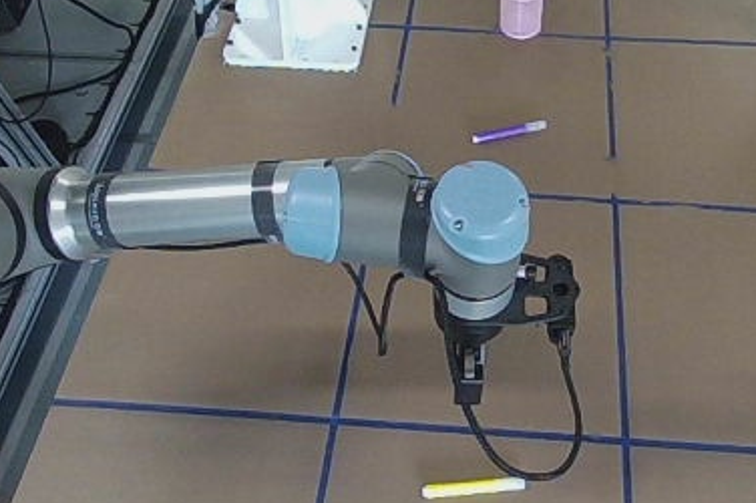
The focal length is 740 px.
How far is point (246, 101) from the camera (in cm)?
136.6
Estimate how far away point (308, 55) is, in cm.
141.7
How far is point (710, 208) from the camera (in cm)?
123.1
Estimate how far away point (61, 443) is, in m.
1.007
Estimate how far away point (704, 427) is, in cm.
101.9
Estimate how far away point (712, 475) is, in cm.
98.1
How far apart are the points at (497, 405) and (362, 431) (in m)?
0.188
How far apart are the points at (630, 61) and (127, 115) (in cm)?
169.9
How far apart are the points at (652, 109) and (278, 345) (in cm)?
77.2
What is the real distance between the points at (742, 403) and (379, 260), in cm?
67.9
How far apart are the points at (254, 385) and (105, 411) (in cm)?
20.3
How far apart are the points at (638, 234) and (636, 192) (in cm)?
8.9
